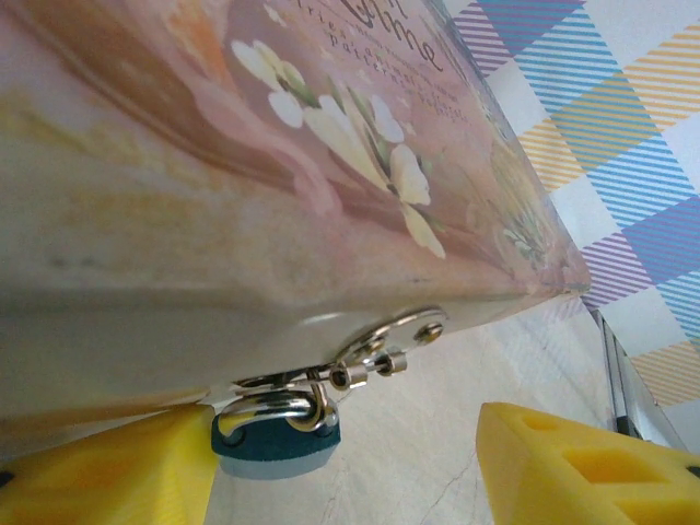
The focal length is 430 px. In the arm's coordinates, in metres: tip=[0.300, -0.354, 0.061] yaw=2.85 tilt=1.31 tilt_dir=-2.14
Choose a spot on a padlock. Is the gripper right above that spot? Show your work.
Padlock: at (275, 443)
Going straight down, the gripper lands at: (235, 469)
Offset right in the picture ~ -0.017 m (as if seen from straight overhead; perspective puts the point's pixel right of the landing spot)
Offset up in the picture ~ -0.007 m (as if seen from straight overhead; perspective puts the point's pixel above the landing spot)
Picture right, in the arm's axes = (cos(yaw), sin(yaw)) = (cos(2.85), sin(2.85)) = (-0.958, 0.287)
Picture up, in the arm's axes = (-sin(yaw), cos(yaw)) = (-0.287, -0.958)
Move = offset right * picture right + offset up * picture up = -0.017 * (-0.958, 0.287) + (-0.007) * (-0.287, -0.958) = (0.018, 0.002) m
Target = tip + move = (0.300, -0.354) + (0.018, 0.002) = (0.318, -0.352) m
Distance to move = sqrt(0.018**2 + 0.002**2) = 0.018 m
Lined up (within 0.02 m)? 0.018 < 0.02, so yes
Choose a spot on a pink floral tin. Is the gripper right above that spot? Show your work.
Pink floral tin: at (273, 163)
Going straight down, the gripper lands at: (235, 469)
Offset right in the picture ~ -0.049 m (as if seen from straight overhead; perspective puts the point's pixel right of the landing spot)
Offset up in the picture ~ 0.013 m
Picture right, in the arm's axes = (cos(yaw), sin(yaw)) = (cos(2.85), sin(2.85)) = (-0.958, 0.287)
Picture up, in the arm's axes = (-sin(yaw), cos(yaw)) = (-0.287, -0.958)
Move = offset right * picture right + offset up * picture up = -0.049 * (-0.958, 0.287) + 0.013 * (-0.287, -0.958) = (0.043, -0.027) m
Target = tip + move = (0.300, -0.354) + (0.043, -0.027) = (0.343, -0.381) m
Distance to move = sqrt(0.043**2 + (-0.027)**2) = 0.051 m
Lined up (within 0.02 m)? 0.051 >= 0.02, so no
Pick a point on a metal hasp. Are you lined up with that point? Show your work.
Metal hasp: at (383, 340)
Going straight down, the gripper lands at: (235, 469)
Offset right in the picture ~ -0.014 m (as if seen from straight overhead; perspective puts the point's pixel right of the landing spot)
Offset up in the picture ~ 0.005 m
Picture right, in the arm's axes = (cos(yaw), sin(yaw)) = (cos(2.85), sin(2.85)) = (-0.958, 0.287)
Picture up, in the arm's axes = (-sin(yaw), cos(yaw)) = (-0.287, -0.958)
Move = offset right * picture right + offset up * picture up = -0.014 * (-0.958, 0.287) + 0.005 * (-0.287, -0.958) = (0.012, -0.009) m
Target = tip + move = (0.300, -0.354) + (0.012, -0.009) = (0.312, -0.363) m
Distance to move = sqrt(0.012**2 + (-0.009)**2) = 0.015 m
Lined up (within 0.02 m)? 0.015 < 0.02, so yes
